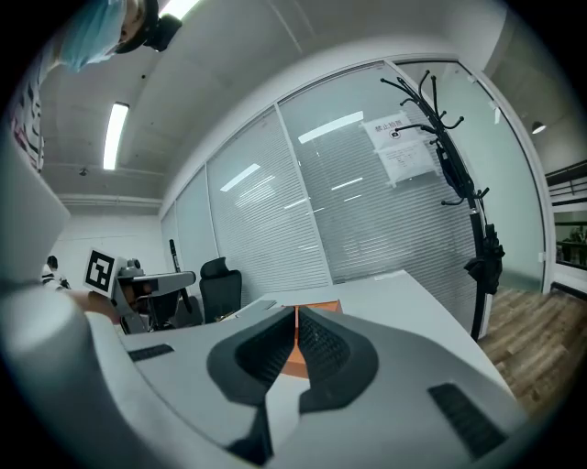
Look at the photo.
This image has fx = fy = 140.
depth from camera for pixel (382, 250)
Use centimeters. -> About 76.7 cm from the camera.
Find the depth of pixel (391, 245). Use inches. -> Close to 29.4 in.
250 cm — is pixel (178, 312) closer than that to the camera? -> Yes
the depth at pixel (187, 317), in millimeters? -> It's about 1282 mm away.
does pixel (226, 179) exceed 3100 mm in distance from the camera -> No
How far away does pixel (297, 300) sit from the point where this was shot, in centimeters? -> 78.4 cm.
